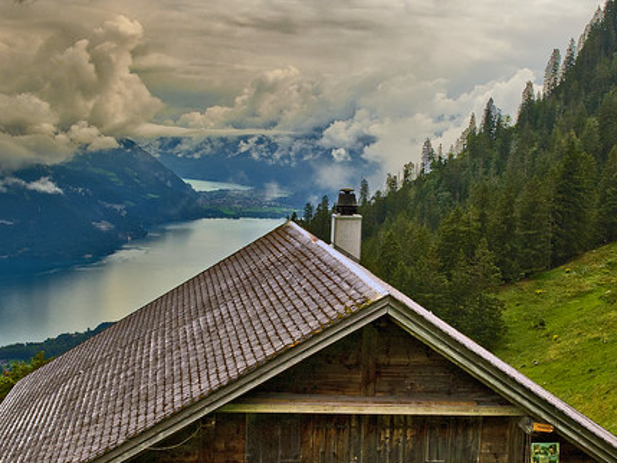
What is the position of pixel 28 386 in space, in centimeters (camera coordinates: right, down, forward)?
(-912, 508, 2467)

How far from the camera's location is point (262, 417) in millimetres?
13450

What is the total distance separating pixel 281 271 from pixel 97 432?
6989mm

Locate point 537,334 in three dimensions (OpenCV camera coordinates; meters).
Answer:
(20.72, 9.43, 67.87)

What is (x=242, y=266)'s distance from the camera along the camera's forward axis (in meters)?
23.0

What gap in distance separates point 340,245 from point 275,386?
364 inches

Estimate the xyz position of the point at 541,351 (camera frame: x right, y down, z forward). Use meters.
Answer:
(19.64, 10.23, 63.11)

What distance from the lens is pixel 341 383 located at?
13.6 meters

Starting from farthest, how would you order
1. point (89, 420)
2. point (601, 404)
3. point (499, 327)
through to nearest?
1. point (499, 327)
2. point (601, 404)
3. point (89, 420)

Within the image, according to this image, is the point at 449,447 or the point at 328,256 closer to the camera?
the point at 449,447

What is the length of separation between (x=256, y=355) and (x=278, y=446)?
1744 mm

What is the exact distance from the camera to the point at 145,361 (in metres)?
17.1

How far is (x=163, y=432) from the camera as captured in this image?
41.2 ft

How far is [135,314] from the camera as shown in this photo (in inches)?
1028

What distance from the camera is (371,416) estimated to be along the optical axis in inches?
538

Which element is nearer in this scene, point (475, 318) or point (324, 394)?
point (324, 394)

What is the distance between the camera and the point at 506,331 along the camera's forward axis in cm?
7010

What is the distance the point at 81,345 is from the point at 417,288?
183ft

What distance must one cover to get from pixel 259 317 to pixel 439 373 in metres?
4.22

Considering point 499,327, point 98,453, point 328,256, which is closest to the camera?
point 98,453

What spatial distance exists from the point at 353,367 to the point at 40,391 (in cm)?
1186

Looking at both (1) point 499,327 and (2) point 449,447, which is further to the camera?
(1) point 499,327

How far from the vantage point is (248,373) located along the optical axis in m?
12.8
